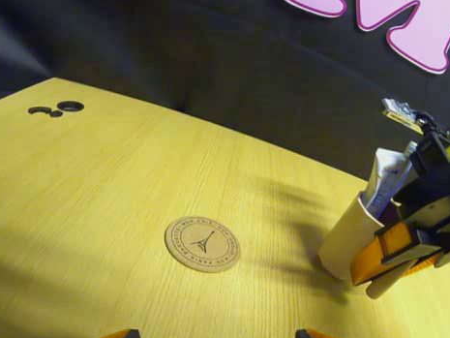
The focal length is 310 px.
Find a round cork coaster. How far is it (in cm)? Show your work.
Location: (203, 243)
Endpoints: (165, 244), (239, 244)
Span in pixels = 239 - 165 = 74 px
Actual span: about 8.6 cm
Depth = focal length * actual span / span in pixels = 310 * 8.6 / 74 = 36.0 cm
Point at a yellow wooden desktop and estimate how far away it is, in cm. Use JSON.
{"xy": [12, 230], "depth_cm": 25.7}
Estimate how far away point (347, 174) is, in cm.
66.9
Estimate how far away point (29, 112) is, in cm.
43.3
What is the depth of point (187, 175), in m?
0.44
